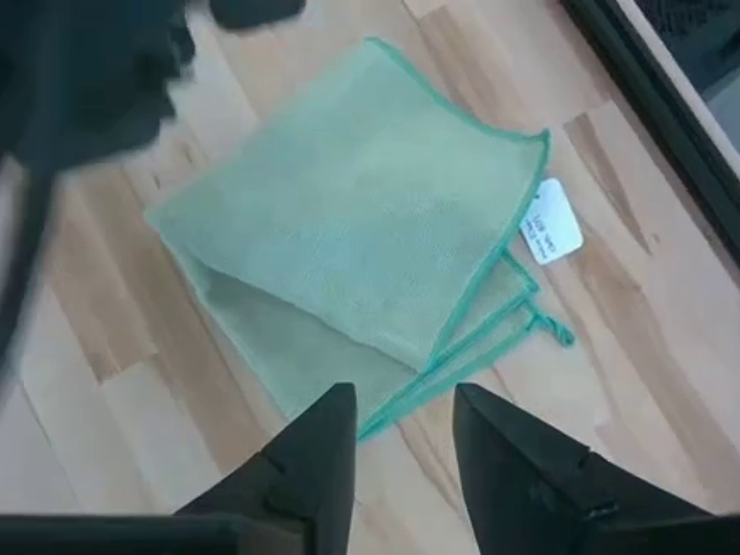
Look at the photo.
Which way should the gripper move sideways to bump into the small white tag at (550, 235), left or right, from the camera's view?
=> right
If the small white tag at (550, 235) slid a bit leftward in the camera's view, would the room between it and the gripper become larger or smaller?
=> smaller
